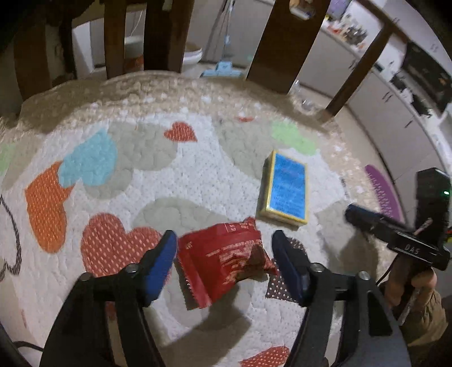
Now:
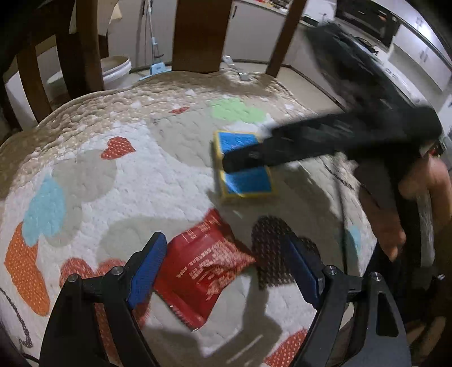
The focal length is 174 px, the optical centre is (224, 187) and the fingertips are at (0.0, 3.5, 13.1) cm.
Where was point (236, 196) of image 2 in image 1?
[274, 212]
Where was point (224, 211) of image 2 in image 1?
[260, 222]
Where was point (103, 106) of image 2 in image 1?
[175, 88]
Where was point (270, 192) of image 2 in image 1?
[303, 219]
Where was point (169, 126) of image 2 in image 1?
[231, 130]
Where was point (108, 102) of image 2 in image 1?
[181, 87]
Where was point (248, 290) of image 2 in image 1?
[256, 293]
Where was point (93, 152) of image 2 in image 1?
[156, 127]
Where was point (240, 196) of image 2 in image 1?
[277, 214]
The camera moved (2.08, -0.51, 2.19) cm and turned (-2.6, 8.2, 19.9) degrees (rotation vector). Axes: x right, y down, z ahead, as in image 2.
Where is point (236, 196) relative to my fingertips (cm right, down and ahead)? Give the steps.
Match in image 1: (274, 212)
Lens distortion: too large to triangulate
Estimated depth: about 15.8 cm
Right of the camera = (x - centre x) * depth / focal length = (236 - 224) * 15.8 / 174 = 1.1 cm
Down from the camera = (y - centre y) * depth / focal length = (196 - 187) * 15.8 / 174 = 0.8 cm
Offset = (right, down, depth) - fingertips = (1.1, 0.8, 15.8) - (0.0, 3.5, 13.1) = (1.1, -2.7, 2.7) cm
Between the fingers? no
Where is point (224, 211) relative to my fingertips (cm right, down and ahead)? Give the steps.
Match in image 1: (260, 222)
Lens distortion: small
Without the rotation = (260, 222) rotated by (2.6, -8.2, -19.9) degrees = (243, 204)
Shift in x = 243 - 224 = 19 px
Pixels from centre = 243 - 224 = 19 px
Depth = (focal length * move right - pixels from centre * move ahead) / shift = (174 * 2.08 - 19 * 2.19) / 19 = (361.92 - 41.61) / 19 = 320.31 / 19 = 16.9 cm
Right of the camera = (x - centre x) * depth / focal length = (224 - 224) * 16.9 / 174 = 0.0 cm
Down from the camera = (y - centre y) * depth / focal length = (211 - 187) * 16.9 / 174 = 2.3 cm
Offset = (right, down, depth) - fingertips = (0.0, 2.3, 16.9) - (0.0, 3.5, 13.1) = (0.0, -1.2, 3.8) cm
Between the fingers? no
